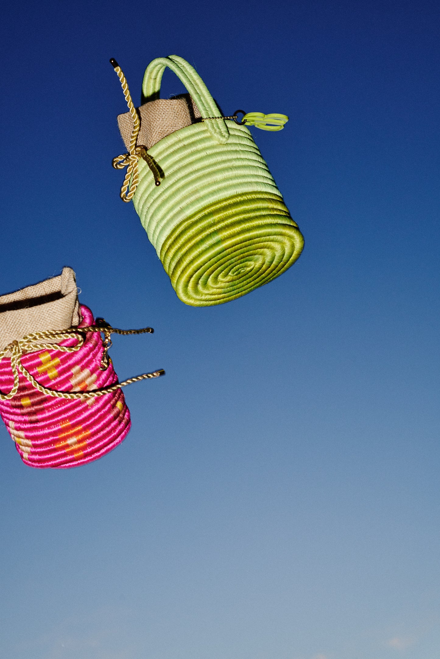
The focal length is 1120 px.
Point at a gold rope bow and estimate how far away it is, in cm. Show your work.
Location: (132, 147)
Endpoints: (114, 59), (131, 199)
Apparent size = √((131 − 114)² + (199 − 59)²) = 141 px
Actual size ≈ 15.6 cm
Distance = focal length × actual size / apparent size = 1120 × 15.6 / 141 = 123.9 cm
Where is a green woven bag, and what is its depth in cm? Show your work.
Location: (207, 198)
Endpoints: (149, 65), (248, 290)
Apparent size = √((248 − 149)² + (290 − 65)²) = 246 px
Actual size ≈ 26.9 cm
Distance = focal length × actual size / apparent size = 1120 × 26.9 / 246 = 122.5 cm
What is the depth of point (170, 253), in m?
1.23
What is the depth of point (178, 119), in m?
1.26
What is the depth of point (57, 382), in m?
1.21
